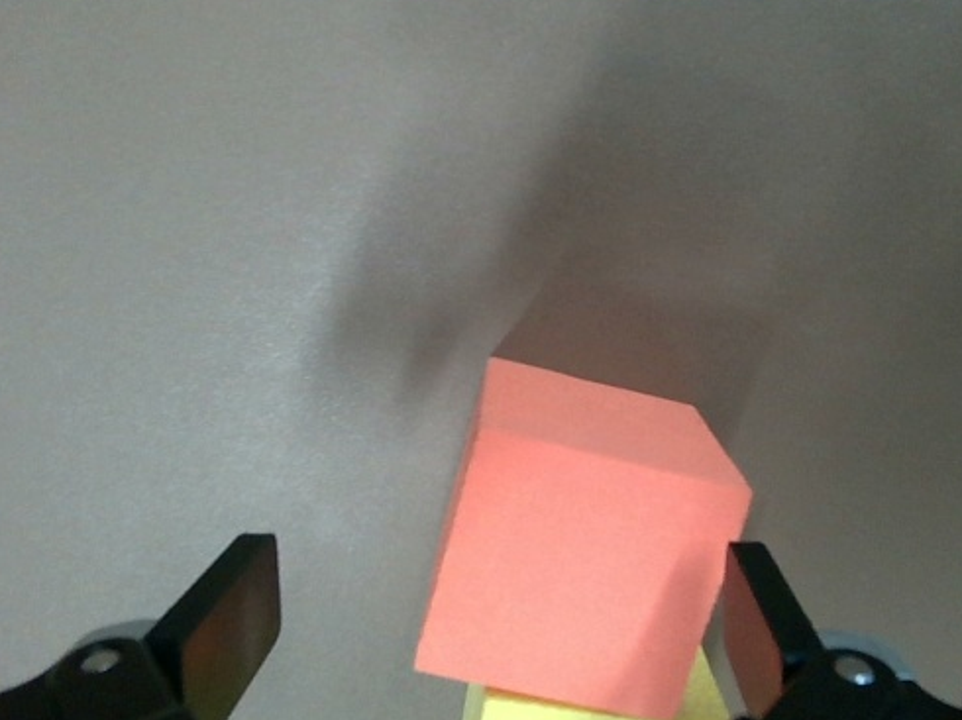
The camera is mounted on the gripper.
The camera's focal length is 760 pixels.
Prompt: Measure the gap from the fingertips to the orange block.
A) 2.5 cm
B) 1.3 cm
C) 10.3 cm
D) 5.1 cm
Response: A

